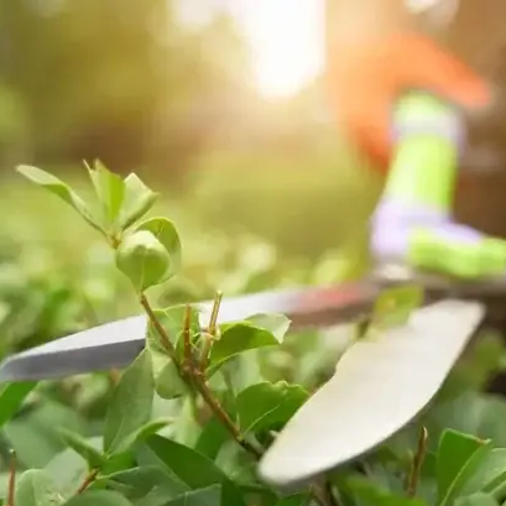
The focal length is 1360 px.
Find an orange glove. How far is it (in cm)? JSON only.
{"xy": [390, 79], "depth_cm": 101.8}
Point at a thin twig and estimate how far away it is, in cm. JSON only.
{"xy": [197, 377], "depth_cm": 55.1}
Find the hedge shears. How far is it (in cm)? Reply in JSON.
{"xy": [448, 290], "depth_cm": 78.1}
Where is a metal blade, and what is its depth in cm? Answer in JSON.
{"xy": [134, 329], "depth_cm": 59.5}
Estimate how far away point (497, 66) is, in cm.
108.0
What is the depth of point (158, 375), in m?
0.546
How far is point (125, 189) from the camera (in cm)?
56.0
